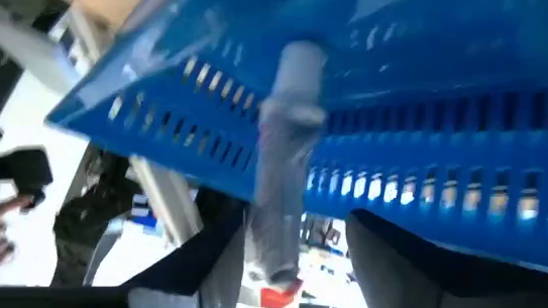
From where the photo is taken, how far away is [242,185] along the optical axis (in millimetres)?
188

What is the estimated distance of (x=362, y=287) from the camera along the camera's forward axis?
94mm

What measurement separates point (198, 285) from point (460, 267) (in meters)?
0.052

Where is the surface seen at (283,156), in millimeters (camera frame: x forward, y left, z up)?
(105, -3, -1)

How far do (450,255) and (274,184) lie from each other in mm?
52

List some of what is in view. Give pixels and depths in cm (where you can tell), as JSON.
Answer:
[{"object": "small tube", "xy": [282, 162], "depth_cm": 10.5}, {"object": "blue bin", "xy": [423, 131]}]

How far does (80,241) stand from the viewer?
34.1 centimetres

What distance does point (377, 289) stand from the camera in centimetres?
8.4

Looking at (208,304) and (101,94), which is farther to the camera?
(101,94)

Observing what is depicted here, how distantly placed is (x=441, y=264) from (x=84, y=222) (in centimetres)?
36.9

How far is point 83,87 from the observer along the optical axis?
107 millimetres

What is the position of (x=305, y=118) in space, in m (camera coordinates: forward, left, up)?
(0.105, -0.010, 0.011)

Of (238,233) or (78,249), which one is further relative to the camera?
(78,249)

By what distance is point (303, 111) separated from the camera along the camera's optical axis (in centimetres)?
10.5

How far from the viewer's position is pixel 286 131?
4.14 inches

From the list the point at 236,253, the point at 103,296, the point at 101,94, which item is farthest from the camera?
the point at 101,94

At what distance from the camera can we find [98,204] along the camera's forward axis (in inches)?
13.87

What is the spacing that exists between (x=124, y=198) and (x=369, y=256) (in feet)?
1.102
